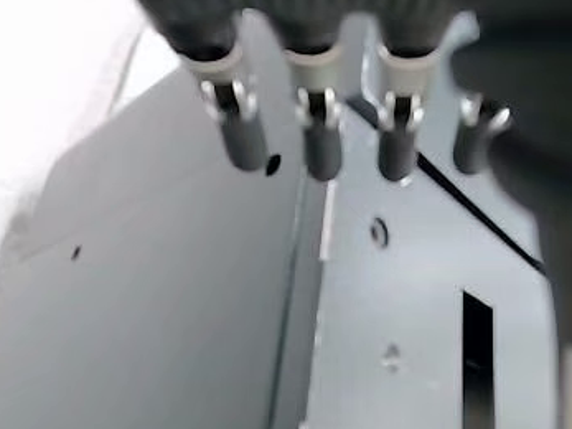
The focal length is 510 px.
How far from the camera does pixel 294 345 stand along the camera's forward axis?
167 mm

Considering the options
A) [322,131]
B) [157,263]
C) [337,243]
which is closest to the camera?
[322,131]

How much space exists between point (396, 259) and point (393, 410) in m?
0.061

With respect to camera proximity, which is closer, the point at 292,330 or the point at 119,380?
the point at 292,330

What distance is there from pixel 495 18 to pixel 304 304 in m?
0.129

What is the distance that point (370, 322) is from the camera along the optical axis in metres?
0.182

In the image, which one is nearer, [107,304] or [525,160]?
[525,160]

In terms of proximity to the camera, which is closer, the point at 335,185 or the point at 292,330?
the point at 292,330

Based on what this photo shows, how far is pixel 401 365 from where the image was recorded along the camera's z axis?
18.6 centimetres

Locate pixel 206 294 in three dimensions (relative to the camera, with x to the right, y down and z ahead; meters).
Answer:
(-0.032, 0.034, 0.221)

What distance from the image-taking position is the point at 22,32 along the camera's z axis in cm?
65.7

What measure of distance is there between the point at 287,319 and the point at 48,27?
61.2 cm

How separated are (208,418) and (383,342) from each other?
0.068 meters

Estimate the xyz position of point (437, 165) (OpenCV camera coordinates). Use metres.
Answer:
(0.072, -0.024, 0.245)

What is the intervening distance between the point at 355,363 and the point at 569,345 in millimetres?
117

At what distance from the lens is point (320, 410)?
0.501 ft

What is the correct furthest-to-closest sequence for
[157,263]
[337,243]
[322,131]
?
[157,263], [337,243], [322,131]

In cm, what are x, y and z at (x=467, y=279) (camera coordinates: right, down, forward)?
(8.9, 3.1, 24.3)

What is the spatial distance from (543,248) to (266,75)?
0.756 ft

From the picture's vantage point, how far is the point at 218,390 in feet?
0.606

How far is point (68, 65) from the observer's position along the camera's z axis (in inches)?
26.71

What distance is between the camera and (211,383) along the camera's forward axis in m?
0.189

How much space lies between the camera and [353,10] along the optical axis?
3.56 inches
